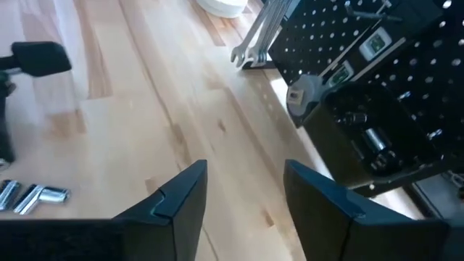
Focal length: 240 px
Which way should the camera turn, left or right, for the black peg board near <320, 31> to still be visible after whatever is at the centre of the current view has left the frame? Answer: right
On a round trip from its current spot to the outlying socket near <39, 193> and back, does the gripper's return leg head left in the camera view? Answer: no
